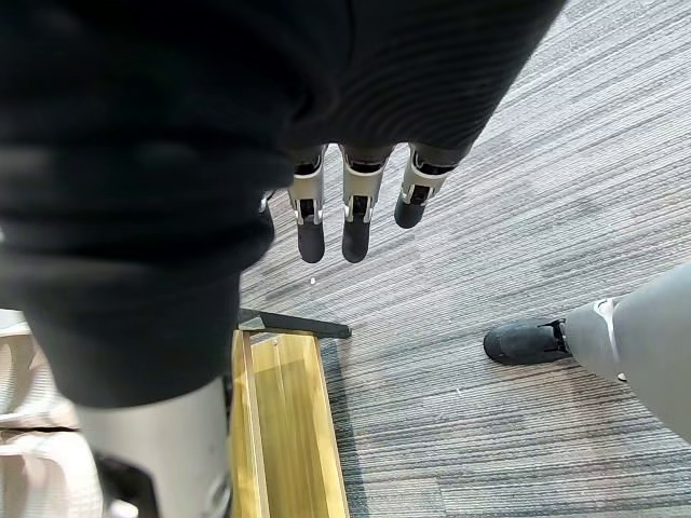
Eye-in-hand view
* **closer: the grey carpeted floor at <518, 195> or the spot at <627, 218>:** The spot at <627, 218>.
* **Euclidean the grey carpeted floor at <518, 195>–the spot at <357, 472>:** 513 millimeters.
* **depth reading for the spot at <370, 60>:** 53 millimeters.
* **estimated depth of the spot at <456, 448>:** 472 millimeters.
* **straight-line distance the spot at <370, 60> to the spot at <456, 448>:** 539 millimeters.
